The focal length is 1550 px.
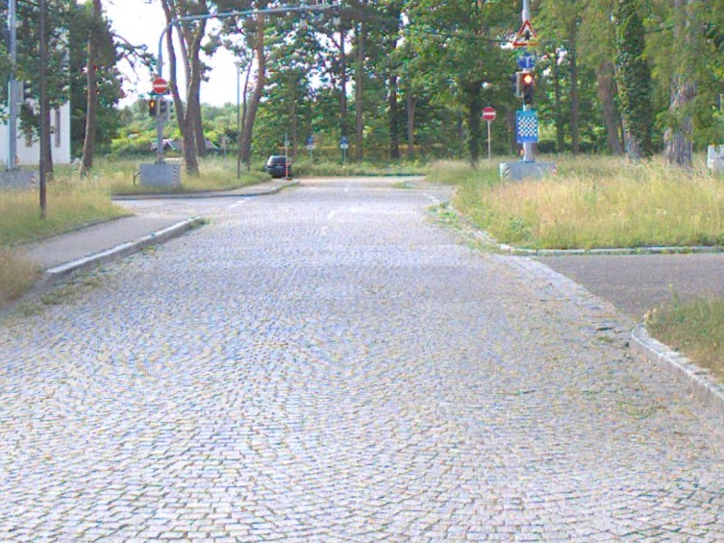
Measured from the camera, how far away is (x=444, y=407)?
9.30 m

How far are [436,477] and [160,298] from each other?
962cm

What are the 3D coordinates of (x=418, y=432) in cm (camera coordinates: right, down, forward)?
(32, 85, 867)

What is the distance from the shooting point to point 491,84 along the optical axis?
7617cm

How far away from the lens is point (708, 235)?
24.1 metres

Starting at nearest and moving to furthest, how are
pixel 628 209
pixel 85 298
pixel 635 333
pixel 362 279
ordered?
pixel 635 333
pixel 85 298
pixel 362 279
pixel 628 209

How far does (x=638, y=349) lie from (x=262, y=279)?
7.23 metres

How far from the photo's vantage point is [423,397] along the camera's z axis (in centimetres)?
983

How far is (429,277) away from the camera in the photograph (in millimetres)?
18903

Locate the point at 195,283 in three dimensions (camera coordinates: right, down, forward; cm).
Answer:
(-196, 13, 1850)

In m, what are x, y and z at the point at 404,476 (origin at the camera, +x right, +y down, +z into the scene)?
(0.20, 0.93, 7.51)

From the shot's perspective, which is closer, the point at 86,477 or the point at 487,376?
the point at 86,477

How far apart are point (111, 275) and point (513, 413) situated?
38.9 feet

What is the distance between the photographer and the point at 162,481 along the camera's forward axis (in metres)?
7.33

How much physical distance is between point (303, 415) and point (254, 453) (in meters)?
1.08

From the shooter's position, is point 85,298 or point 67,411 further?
point 85,298

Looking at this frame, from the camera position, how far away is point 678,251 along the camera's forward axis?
2373 centimetres

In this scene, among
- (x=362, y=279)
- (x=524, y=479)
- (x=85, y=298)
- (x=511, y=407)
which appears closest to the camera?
(x=524, y=479)

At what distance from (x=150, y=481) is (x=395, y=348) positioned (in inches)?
196

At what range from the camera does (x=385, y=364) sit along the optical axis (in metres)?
11.3

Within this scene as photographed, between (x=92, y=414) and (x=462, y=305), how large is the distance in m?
6.82

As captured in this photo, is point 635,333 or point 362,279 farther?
point 362,279

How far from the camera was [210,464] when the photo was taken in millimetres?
7756
